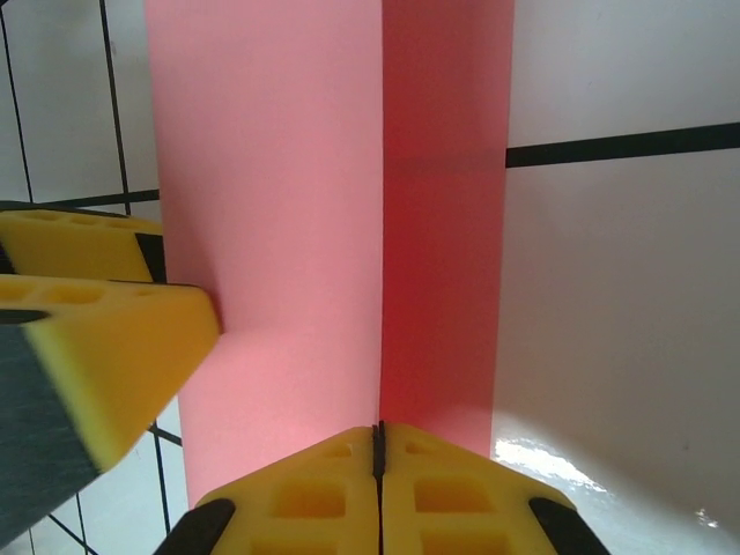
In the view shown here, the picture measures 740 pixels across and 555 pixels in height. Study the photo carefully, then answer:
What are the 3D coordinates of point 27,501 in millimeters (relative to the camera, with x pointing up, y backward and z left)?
(-42, -88, 66)

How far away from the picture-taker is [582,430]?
0.305 feet

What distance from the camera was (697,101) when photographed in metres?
0.07

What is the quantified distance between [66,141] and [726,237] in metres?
0.24

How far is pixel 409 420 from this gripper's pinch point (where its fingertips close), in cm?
1.3

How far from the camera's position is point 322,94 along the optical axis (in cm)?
9.4

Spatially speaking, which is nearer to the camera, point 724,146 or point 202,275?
point 724,146

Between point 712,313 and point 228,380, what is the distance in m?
0.11

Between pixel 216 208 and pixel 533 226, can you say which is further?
pixel 216 208

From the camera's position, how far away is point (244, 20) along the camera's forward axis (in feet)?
0.33

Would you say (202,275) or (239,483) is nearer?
(239,483)

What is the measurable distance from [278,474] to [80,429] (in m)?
0.04

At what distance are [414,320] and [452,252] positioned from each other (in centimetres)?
1.7

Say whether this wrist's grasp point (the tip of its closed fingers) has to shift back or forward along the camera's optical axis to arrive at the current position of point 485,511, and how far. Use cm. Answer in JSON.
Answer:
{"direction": "back", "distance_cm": 2.7}

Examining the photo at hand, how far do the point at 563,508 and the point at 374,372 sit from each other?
45mm

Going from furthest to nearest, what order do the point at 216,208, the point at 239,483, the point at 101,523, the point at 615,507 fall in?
the point at 101,523
the point at 216,208
the point at 615,507
the point at 239,483

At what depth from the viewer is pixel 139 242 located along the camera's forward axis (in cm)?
14.5

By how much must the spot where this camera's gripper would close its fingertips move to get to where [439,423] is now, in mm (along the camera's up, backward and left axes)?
(2, -11, -14)

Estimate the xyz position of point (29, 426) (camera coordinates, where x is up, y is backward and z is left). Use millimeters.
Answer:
(-27, -83, 63)

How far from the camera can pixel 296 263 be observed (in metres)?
0.10

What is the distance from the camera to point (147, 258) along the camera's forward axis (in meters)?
0.15

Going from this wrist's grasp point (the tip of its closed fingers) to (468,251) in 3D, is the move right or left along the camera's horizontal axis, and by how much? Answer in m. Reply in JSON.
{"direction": "right", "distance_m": 0.019}

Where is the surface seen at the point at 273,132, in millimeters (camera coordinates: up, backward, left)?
(33, -101, 21)

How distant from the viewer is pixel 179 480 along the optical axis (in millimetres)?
192

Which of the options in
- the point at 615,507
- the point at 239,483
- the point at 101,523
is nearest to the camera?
the point at 239,483

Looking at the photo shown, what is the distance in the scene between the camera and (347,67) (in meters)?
0.09

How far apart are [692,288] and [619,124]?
31mm
